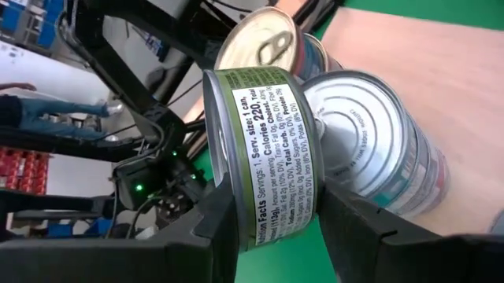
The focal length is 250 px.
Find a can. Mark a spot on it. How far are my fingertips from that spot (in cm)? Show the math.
Where the fingertips would meet: pixel (279, 186), depth ≈ 10.9 cm
Can: pixel (261, 128), depth ≈ 9.0 cm
Ahead = object depth − fingertip depth = 9.0 − 10.9 = -1.9 cm
Right of the fingertips ≈ -0.8 cm
Down from the fingertips ≈ -2.4 cm
Total distance = √(ahead² + right² + down²) = √((-1.9)² + (-0.8)² + (-2.4)²) = 3.2 cm
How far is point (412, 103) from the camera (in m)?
0.265
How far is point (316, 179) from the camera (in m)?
0.095
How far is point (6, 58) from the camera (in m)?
2.535
